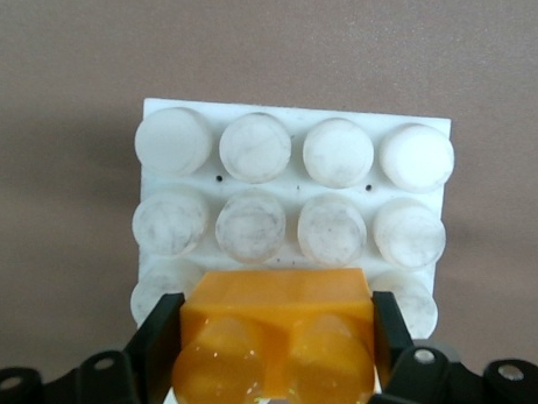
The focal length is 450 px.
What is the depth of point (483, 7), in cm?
18.9
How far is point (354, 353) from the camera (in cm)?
12.6
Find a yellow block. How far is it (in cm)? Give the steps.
Position in the image: (277, 339)
Edge pixels: (181, 342), (374, 342)
Span in the image = 374 - 181 = 193 px
Real span ≈ 6.0 cm
Distance = focal length * real span / span in the image = 450 * 6.0 / 193 = 14.0 cm
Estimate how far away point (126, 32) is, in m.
0.19
